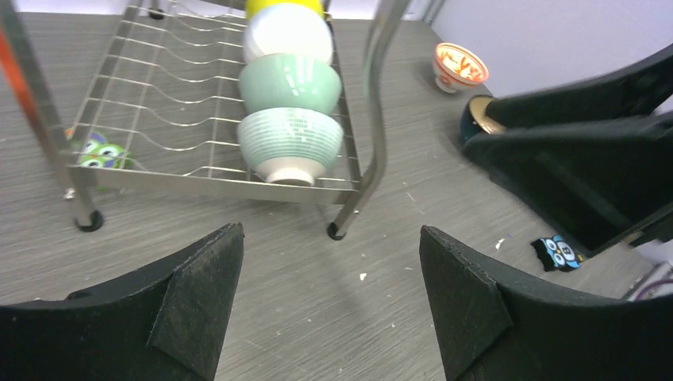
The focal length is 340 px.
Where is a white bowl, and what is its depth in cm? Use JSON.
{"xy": [286, 29], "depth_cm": 39.2}
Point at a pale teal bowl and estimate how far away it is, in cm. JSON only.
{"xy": [286, 79], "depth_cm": 35.5}
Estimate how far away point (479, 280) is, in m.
0.088
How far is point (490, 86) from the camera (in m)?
0.777
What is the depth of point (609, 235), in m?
0.156
